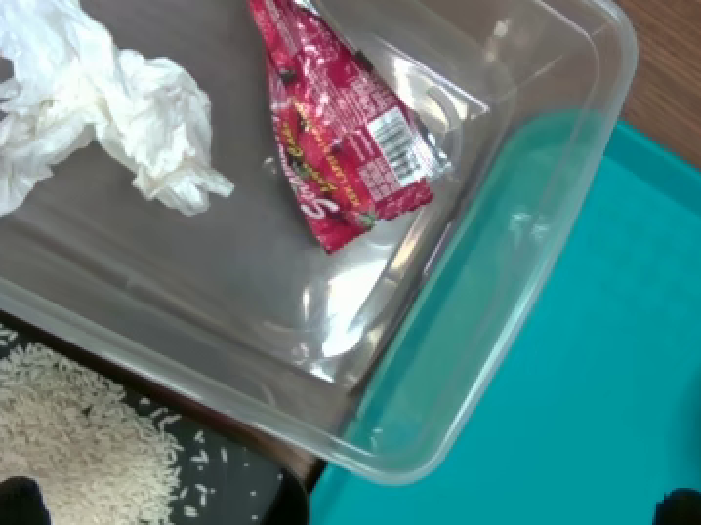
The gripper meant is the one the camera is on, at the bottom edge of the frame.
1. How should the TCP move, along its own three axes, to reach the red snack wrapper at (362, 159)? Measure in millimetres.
5 millimeters right, 0 millimeters up, 209 millimeters forward
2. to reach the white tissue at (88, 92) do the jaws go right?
Nope
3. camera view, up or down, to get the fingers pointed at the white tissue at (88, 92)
Up
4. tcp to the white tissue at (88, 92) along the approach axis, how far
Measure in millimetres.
About 176 millimeters
